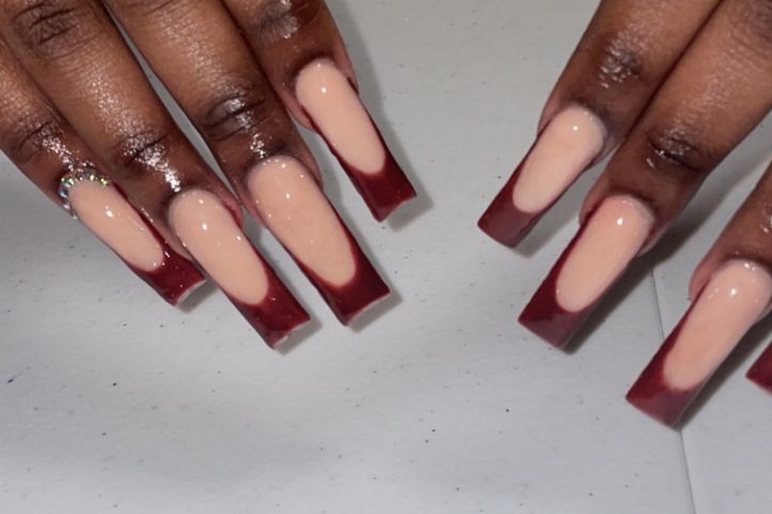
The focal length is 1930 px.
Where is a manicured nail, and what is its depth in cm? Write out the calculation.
Pixel: (314, 236)
Edge pixels: (262, 162), (366, 306)
Size in pixels = √((366 - 262)² + (306 - 162)²) = 178 px
Physical size ≈ 2.8 cm
Distance = focal length · physical size / size in pixels = 1930 · 2.8 / 178 = 30.4 cm
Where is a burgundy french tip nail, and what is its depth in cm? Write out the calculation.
Pixel: (352, 137)
Edge pixels: (308, 64), (396, 210)
Size in pixels = √((396 - 308)² + (210 - 64)²) = 170 px
Physical size ≈ 2.7 cm
Distance = focal length · physical size / size in pixels = 1930 · 2.7 / 170 = 30.7 cm
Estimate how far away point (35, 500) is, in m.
0.306
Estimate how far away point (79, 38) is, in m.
0.302
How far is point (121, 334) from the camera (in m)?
0.333
